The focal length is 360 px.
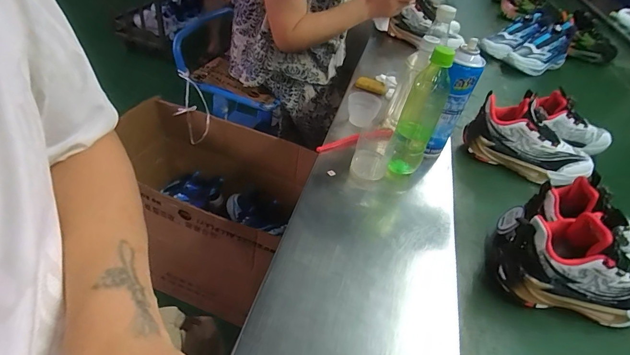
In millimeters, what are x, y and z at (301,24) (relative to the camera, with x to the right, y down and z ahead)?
(-35, -397, 928)

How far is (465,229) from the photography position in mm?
595

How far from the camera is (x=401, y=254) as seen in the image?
49.7 centimetres

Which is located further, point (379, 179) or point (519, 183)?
point (519, 183)

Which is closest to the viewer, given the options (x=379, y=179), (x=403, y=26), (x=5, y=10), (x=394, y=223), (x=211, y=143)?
(x=5, y=10)

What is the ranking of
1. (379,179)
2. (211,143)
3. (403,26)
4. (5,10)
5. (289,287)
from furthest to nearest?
1. (211,143)
2. (403,26)
3. (379,179)
4. (289,287)
5. (5,10)

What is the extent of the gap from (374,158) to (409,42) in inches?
24.96

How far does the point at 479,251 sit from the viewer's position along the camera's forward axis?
557 millimetres

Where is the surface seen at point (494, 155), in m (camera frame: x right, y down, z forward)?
(0.355, -0.043, 0.707)

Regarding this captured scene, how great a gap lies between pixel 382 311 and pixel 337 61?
79.9 cm

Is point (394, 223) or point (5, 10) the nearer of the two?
point (5, 10)

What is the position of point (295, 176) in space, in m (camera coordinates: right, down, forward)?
(-0.060, -0.004, 1.114)

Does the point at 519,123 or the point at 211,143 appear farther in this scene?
the point at 211,143

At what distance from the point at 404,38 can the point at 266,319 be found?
94.9 cm

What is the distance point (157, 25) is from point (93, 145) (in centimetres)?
211.2

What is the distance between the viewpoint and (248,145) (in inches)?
43.28

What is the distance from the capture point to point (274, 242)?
78.1 centimetres

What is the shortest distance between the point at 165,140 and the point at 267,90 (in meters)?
0.40

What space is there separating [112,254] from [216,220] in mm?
538

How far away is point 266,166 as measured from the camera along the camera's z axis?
3.720 ft

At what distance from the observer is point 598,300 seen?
18.22 inches

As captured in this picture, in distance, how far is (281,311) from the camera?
1.337 feet

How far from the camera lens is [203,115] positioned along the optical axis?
3.497 feet
